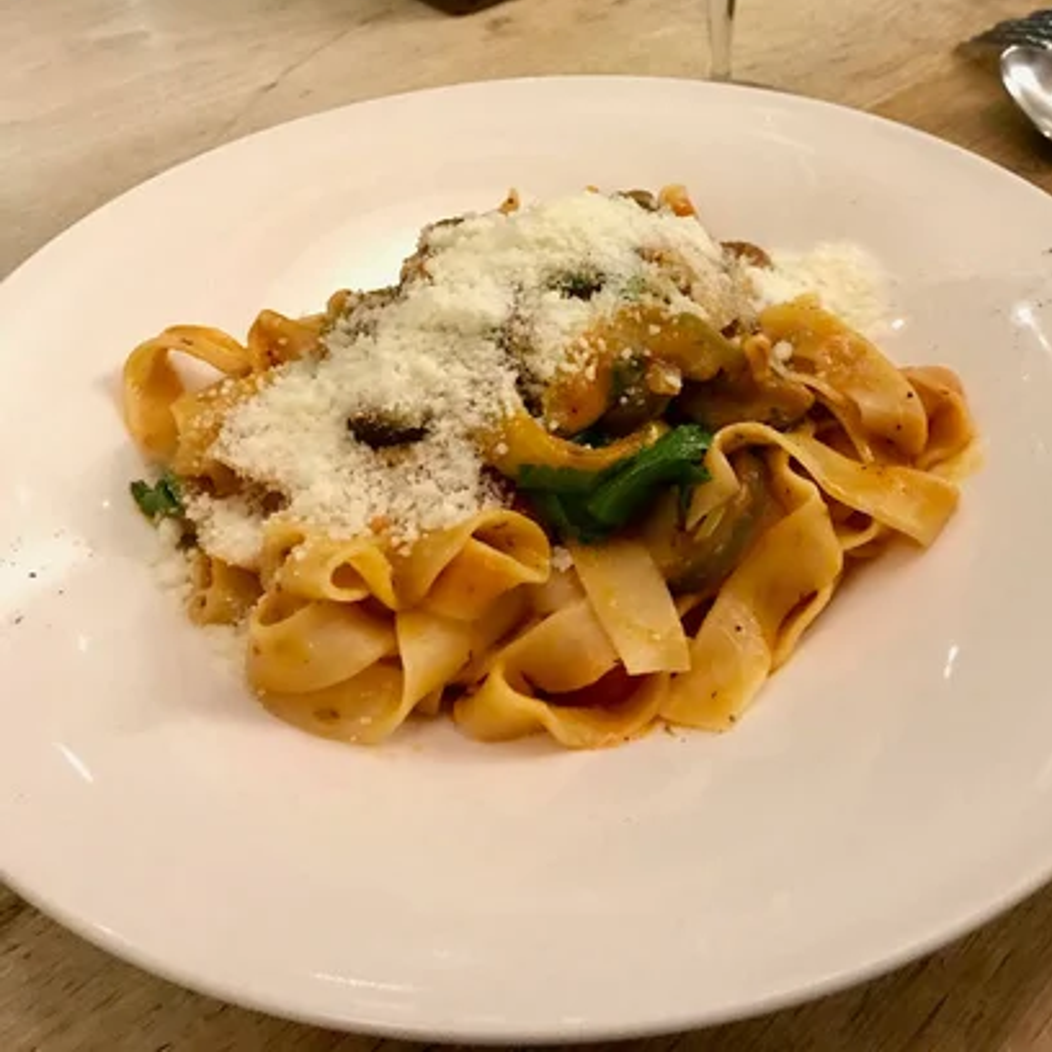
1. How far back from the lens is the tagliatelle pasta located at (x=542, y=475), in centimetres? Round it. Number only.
54
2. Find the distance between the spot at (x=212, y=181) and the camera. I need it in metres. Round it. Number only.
0.63
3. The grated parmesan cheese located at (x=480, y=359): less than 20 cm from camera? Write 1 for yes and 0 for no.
0
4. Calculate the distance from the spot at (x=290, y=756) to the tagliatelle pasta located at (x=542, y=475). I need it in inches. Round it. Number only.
4
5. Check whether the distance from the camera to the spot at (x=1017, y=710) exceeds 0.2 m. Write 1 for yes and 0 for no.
1
